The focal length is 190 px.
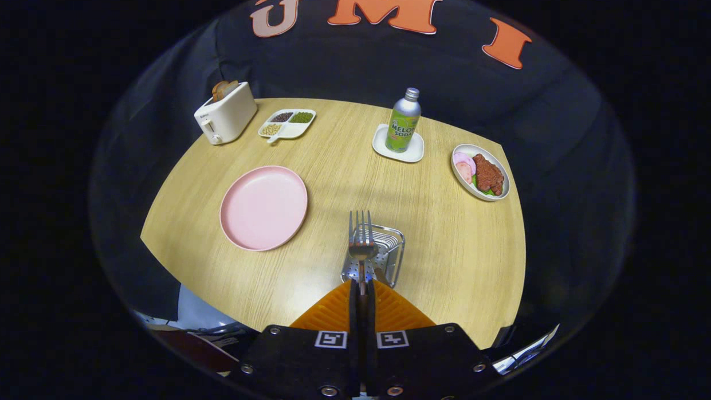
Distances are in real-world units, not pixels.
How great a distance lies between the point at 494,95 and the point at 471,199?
0.470 m

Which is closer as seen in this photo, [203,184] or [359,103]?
[203,184]

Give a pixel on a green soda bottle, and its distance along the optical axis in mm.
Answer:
[404,121], 359 mm

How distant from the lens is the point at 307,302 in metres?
0.262

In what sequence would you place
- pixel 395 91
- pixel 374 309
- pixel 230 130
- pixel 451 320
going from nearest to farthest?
1. pixel 374 309
2. pixel 451 320
3. pixel 230 130
4. pixel 395 91

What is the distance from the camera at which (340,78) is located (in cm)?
56.7

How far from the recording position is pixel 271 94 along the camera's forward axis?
2.315ft

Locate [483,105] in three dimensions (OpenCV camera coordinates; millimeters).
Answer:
(458, -400, 476)

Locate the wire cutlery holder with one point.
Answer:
(387, 257)

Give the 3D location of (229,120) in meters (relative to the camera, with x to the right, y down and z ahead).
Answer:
(-0.363, -0.265, 0.401)

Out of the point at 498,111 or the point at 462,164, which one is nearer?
the point at 462,164

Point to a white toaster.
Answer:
(225, 114)

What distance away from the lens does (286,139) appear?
0.480 m

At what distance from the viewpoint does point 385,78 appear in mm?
526

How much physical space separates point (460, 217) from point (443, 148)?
0.256 metres

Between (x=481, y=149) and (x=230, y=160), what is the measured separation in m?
0.732

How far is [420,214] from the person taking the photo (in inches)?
14.38

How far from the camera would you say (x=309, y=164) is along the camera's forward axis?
43.1cm

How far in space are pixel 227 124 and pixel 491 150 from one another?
854 mm

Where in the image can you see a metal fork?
(362, 251)

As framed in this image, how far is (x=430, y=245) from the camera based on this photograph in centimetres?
32.5

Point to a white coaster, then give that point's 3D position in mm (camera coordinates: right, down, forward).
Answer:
(407, 156), at (131, -129, 453)

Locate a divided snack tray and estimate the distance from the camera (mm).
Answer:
(287, 124), 492 mm
